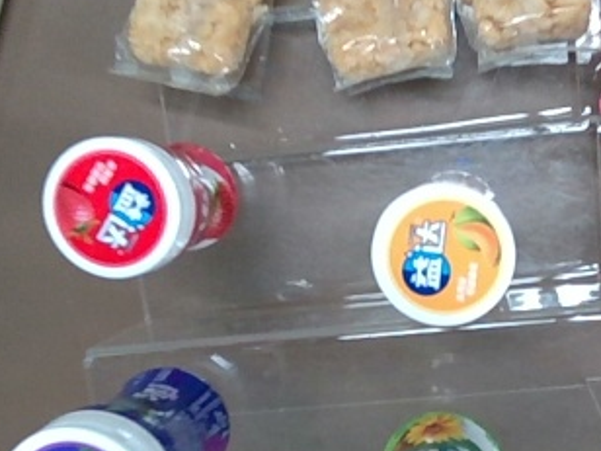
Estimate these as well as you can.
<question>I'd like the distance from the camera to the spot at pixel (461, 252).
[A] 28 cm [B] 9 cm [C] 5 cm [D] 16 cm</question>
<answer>A</answer>
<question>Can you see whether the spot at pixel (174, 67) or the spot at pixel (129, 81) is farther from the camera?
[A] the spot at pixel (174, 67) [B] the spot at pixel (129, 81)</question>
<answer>B</answer>
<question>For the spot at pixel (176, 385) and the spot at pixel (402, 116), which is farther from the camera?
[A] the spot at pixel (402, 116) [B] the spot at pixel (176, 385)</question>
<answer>A</answer>
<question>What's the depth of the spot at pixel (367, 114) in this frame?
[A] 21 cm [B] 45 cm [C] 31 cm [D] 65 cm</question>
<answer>B</answer>
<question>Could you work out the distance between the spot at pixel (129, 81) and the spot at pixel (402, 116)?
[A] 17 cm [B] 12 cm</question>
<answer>A</answer>
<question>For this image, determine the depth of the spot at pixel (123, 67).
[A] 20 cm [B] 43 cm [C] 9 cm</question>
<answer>B</answer>
